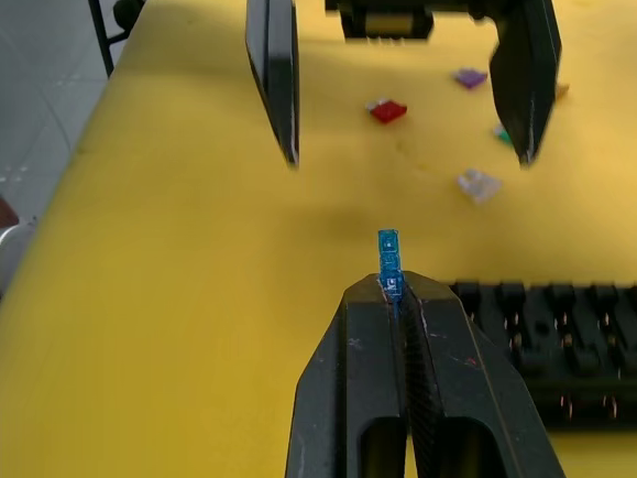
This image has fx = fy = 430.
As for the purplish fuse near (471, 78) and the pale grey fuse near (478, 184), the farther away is the purplish fuse.
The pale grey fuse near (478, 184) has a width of 19 millimeters.
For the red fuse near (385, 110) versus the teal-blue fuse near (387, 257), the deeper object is the red fuse.
